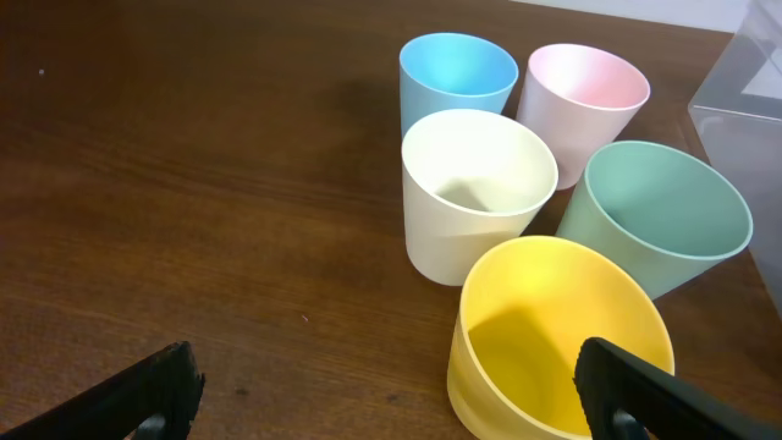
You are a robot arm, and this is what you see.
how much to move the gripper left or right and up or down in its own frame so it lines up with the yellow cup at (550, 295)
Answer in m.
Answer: Shift 0.074 meters right and 0.040 meters down.
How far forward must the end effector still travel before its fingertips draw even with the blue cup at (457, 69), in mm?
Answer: Estimated 234 millimeters.
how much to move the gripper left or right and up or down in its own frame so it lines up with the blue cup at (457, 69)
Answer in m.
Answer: It's 0.047 meters right and 0.045 meters up.
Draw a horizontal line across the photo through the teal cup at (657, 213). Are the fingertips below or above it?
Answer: In the photo, the fingertips are below the teal cup at (657, 213).
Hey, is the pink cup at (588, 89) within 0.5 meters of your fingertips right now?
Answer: yep
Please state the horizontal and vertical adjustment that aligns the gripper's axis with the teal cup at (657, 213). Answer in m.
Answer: You'd move 0.156 meters right and 0.025 meters down.
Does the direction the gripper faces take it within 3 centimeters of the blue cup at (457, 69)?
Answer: nope
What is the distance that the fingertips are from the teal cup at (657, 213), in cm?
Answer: Around 21.1 centimeters to the teal cup at (657, 213).
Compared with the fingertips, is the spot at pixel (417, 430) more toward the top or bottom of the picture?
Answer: The spot at pixel (417, 430) is closer to the bottom edge than the fingertips.
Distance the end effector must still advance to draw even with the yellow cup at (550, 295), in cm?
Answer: 8.0 centimeters along the approach axis.
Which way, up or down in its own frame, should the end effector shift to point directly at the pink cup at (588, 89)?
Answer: Shift up.
